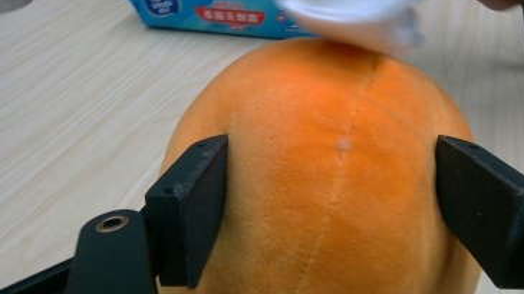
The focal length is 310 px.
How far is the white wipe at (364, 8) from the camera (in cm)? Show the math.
Physical span ≈ 3.9 cm
Edge pixels: (283, 8), (414, 8)
Span in the image = 414 - 283 = 131 px
Distance = focal length * physical span / span in the image = 310 * 3.9 / 131 = 9.2 cm
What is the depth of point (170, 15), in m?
0.271
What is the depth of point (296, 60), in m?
0.095
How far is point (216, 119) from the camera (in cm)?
9.8
